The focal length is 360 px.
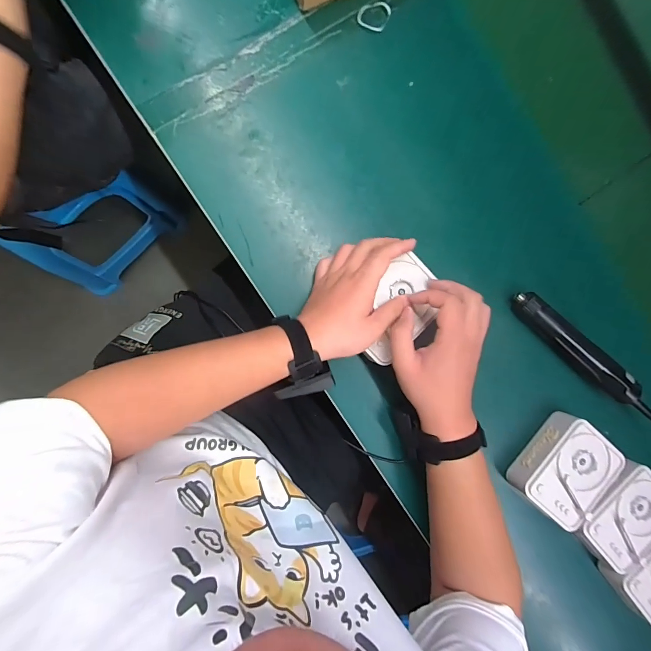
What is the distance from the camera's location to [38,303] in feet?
3.853

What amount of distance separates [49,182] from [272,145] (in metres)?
0.397

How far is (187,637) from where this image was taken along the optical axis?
21.5 centimetres

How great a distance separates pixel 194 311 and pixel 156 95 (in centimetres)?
28.7

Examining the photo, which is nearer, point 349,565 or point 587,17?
point 349,565

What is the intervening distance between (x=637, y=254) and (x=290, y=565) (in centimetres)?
89.1

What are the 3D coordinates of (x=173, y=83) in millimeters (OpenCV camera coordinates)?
(-187, -298, 443)

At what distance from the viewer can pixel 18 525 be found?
0.211m

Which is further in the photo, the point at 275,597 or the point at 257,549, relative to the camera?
the point at 257,549

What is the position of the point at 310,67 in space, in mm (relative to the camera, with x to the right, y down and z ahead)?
(-19, -329, 459)

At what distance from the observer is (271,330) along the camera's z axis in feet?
1.232

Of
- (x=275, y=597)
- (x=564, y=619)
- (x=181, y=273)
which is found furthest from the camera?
(x=181, y=273)

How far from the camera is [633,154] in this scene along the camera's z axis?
21.62 inches

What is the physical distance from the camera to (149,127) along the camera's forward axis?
43.8cm

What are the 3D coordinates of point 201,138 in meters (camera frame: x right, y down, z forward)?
(-0.154, -0.232, 0.447)

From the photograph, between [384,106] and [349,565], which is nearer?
[349,565]

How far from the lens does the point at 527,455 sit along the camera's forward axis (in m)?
0.488

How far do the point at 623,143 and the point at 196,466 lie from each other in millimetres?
747

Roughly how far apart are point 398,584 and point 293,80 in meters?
1.210

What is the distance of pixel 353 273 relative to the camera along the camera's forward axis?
0.397 m

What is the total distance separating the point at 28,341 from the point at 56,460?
1.225 metres

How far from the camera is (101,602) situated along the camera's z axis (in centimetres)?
20.4

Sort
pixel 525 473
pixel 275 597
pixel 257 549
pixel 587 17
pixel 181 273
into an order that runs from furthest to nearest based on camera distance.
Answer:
pixel 181 273, pixel 587 17, pixel 525 473, pixel 257 549, pixel 275 597
